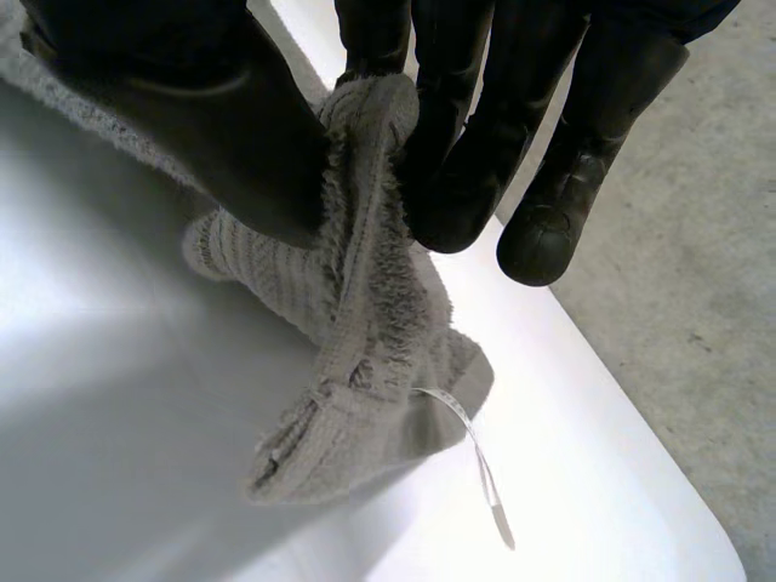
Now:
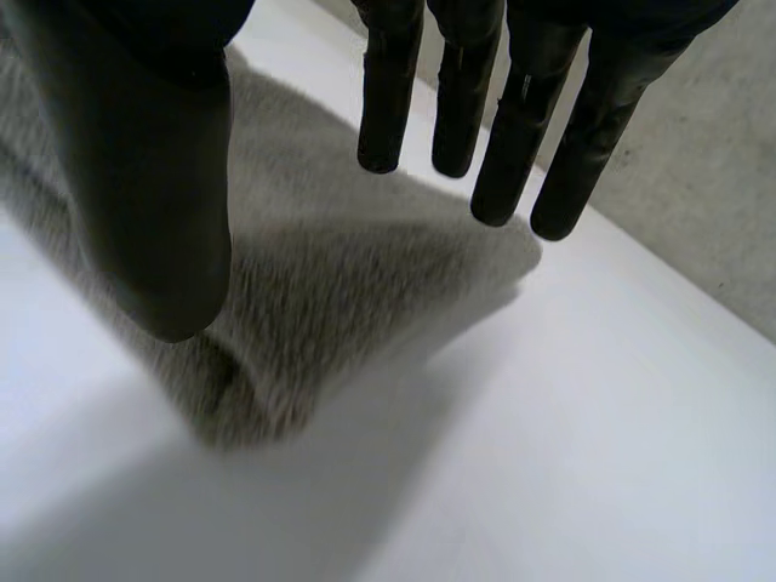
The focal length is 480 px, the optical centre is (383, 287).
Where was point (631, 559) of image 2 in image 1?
out of view
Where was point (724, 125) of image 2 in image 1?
[659, 222]
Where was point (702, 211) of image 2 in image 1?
[622, 293]
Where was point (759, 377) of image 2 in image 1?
[626, 457]
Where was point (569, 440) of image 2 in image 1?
[428, 483]
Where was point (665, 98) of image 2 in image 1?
[616, 182]
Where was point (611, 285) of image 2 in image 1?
[520, 342]
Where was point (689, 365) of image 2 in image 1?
[566, 434]
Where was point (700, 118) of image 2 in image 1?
[641, 209]
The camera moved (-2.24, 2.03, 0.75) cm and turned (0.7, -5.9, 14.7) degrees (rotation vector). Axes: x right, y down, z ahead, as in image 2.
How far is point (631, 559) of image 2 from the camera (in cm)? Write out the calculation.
Same point in image 1: out of view, so can't triangulate
Depth ≈ 24.9 cm
